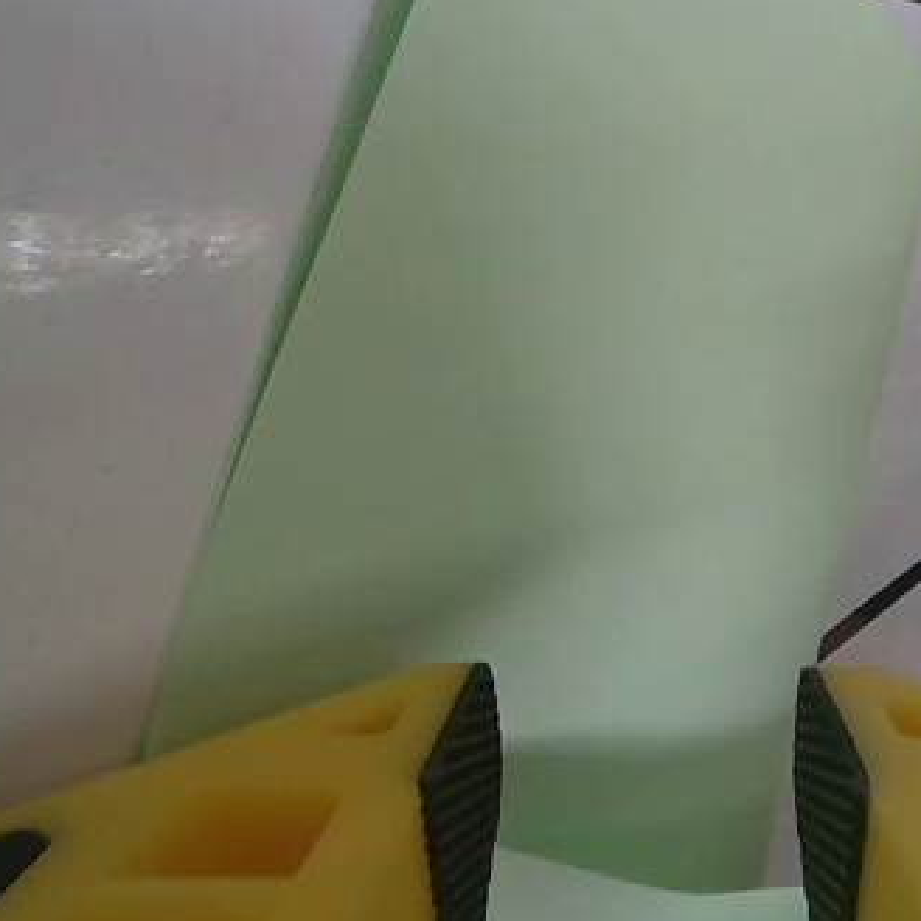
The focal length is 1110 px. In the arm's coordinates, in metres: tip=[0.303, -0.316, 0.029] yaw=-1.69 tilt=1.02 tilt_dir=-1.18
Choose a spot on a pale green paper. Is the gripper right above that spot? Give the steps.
Pale green paper: at (557, 445)
Where the gripper would land: (466, 663)
Gap right in the image ≈ 0.013 m
Gap up in the image ≈ 0.020 m
Image right, in the arm's axes = (cos(yaw), sin(yaw)) = (cos(-1.69), sin(-1.69)) = (-0.119, -0.993)
Image up, in the arm's axes = (-sin(yaw), cos(yaw)) = (0.993, -0.119)
Move = gap right × image right + gap up × image up = 0.013 × (-0.119, -0.993) + 0.020 × (0.993, -0.119) = (0.018, -0.015) m
New position = tip + move = (0.303, -0.316) + (0.018, -0.015) = (0.321, -0.331) m
Distance to move = √(0.018² + (-0.015)²) = 0.023 m
Lined up (within 0.02 m)? 0.023 ≥ 0.02, so no
